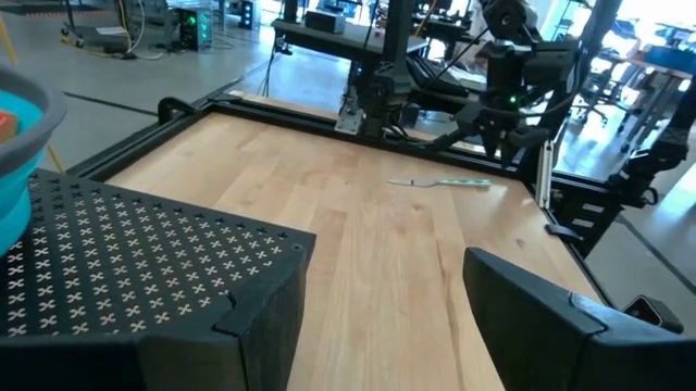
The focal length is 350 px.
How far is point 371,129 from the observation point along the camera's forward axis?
2.609ft

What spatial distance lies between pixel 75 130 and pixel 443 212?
8.804 feet

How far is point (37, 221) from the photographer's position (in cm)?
22.5

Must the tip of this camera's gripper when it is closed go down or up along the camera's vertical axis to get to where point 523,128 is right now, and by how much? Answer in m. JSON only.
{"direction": "up", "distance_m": 0.139}

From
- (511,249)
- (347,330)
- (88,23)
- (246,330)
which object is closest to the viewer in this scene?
(246,330)

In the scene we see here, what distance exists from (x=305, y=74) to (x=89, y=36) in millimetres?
2400

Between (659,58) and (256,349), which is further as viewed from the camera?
(659,58)

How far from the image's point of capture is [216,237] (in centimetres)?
24.5

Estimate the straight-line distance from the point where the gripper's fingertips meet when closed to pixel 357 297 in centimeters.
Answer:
31.3

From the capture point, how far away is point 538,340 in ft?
0.23

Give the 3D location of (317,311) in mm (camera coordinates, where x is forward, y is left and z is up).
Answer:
(378, 36, -121)

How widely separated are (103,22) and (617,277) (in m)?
5.69

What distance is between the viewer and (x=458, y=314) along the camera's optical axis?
0.41 m

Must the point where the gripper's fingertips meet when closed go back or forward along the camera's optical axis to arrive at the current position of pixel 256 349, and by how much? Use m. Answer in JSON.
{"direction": "back", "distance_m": 0.043}

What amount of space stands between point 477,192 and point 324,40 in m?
0.78

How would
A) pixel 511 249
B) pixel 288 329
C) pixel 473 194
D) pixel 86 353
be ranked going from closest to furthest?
pixel 86 353, pixel 288 329, pixel 511 249, pixel 473 194

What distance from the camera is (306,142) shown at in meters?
0.75

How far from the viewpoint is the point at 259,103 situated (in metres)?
0.84

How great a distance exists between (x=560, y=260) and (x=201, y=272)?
54.7 cm

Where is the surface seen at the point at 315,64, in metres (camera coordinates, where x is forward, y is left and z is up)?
(4.874, 0.484, 1.866)

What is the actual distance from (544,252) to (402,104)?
1.367 ft

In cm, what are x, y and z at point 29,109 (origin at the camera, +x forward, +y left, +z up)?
(21.4, 19.7, 5.5)

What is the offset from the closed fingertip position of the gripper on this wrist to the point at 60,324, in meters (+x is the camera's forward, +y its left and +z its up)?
(0.061, 0.152, -0.042)

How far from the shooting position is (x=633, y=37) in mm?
3734

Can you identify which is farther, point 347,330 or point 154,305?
point 347,330

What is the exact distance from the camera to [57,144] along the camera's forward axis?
2147 millimetres

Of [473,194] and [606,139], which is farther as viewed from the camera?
[606,139]
